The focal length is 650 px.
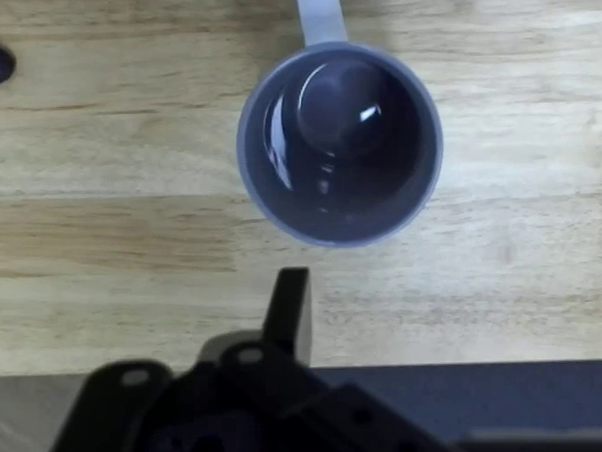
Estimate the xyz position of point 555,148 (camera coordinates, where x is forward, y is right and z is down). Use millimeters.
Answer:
(378, 154, -47)

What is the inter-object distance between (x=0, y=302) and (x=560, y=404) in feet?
1.874

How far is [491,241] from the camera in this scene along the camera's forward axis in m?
0.400

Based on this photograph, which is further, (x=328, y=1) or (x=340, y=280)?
(x=340, y=280)

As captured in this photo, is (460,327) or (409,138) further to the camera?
(460,327)

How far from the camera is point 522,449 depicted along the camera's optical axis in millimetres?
92

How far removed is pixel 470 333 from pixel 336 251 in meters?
0.106

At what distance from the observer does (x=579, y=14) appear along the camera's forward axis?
354 mm

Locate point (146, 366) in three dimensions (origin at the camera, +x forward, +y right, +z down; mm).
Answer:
(114, -26, 24)

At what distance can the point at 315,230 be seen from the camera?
278 mm

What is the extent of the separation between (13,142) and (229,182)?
0.425 feet

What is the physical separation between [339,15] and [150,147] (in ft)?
0.573

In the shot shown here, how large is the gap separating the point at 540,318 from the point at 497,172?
0.344 feet

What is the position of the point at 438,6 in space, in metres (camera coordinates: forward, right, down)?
(0.360, 0.078, -0.124)

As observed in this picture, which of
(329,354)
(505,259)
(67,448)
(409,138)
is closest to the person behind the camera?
(67,448)

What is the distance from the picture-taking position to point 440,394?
71.5cm

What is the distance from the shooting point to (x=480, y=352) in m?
0.425

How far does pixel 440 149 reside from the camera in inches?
10.12

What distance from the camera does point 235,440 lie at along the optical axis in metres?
0.118

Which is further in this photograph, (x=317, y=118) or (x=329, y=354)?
(x=329, y=354)

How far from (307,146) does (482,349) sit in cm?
18.0

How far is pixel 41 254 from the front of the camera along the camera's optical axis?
0.430m

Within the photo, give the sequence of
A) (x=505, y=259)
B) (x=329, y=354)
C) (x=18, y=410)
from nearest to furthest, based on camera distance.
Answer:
1. (x=505, y=259)
2. (x=329, y=354)
3. (x=18, y=410)
